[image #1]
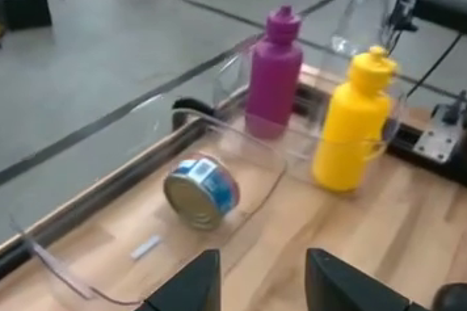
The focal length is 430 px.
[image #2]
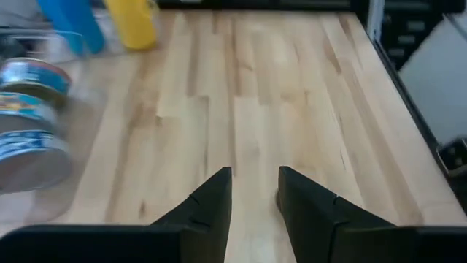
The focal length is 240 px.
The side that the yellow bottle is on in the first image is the right.
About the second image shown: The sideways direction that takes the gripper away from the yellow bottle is right.
